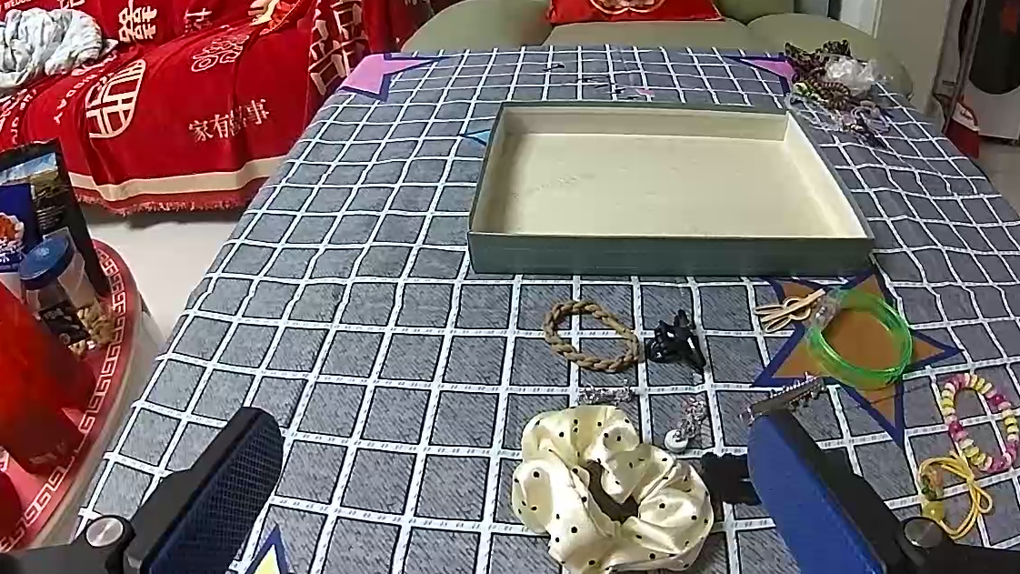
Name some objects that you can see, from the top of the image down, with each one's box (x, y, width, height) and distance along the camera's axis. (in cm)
shallow rectangular box: [468, 102, 405, 175]; 46.1 cm
green plastic bangle: [807, 290, 106, 99]; 28.7 cm
brown braided hair tie: [542, 299, 101, 74]; 33.0 cm
black hair claw clip: [645, 309, 61, 65]; 31.9 cm
silver hair clip: [745, 377, 80, 46]; 28.5 cm
yellow hair tie: [918, 456, 75, 84]; 21.7 cm

